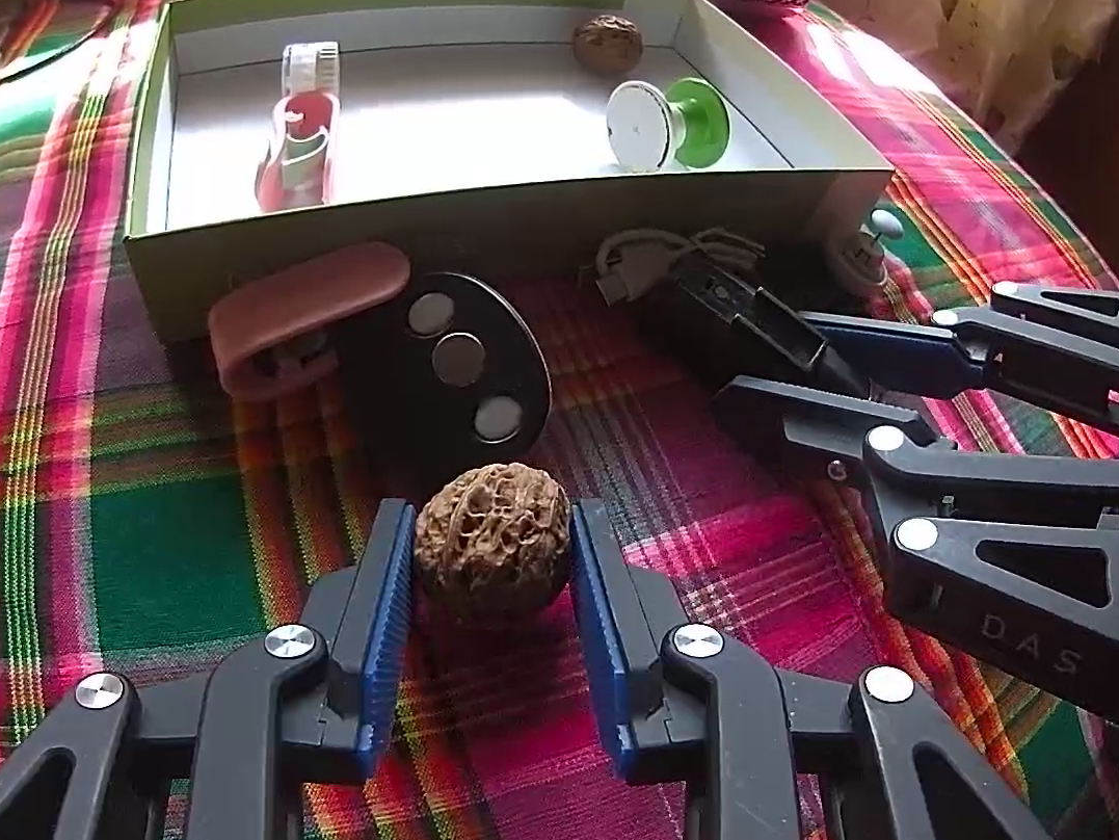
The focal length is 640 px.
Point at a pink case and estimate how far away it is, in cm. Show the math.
Pixel: (336, 285)
Opposite edges: (216, 361), (407, 279)
Apparent size = sqrt((407 - 216)^2 + (361 - 279)^2) = 208 px
True size: about 4.5 cm
Depth = focal length * true size / apparent size = 640 * 4.5 / 208 = 13.8 cm
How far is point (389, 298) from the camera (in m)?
0.133
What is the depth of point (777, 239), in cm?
19.7
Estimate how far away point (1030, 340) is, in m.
0.114
